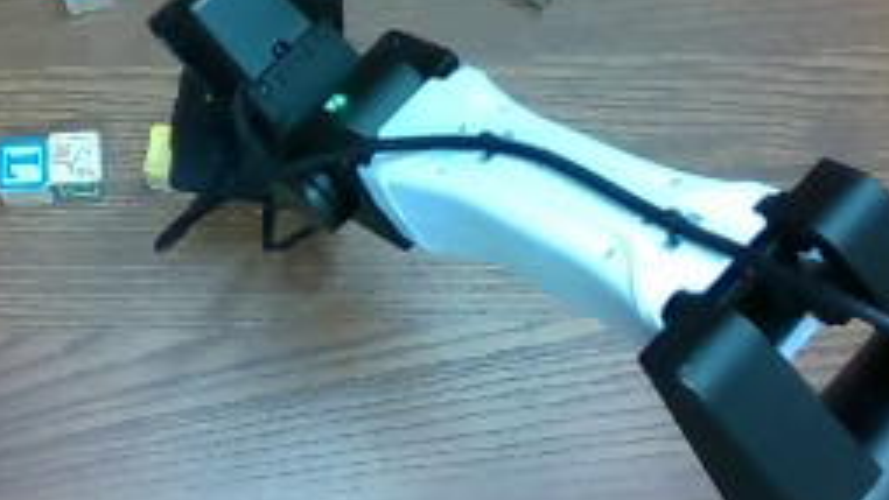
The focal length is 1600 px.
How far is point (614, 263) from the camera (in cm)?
52.2
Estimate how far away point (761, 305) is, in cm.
50.7
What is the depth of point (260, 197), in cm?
82.3
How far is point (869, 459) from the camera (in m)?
0.479
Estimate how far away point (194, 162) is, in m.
0.812
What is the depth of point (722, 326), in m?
0.475
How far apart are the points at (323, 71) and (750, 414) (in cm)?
28.8
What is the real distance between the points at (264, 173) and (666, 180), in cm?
27.6
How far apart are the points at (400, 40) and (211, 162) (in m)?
0.179
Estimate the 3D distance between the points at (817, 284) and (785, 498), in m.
0.077
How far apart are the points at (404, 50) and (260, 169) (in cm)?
13.8
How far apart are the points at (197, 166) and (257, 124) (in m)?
0.059
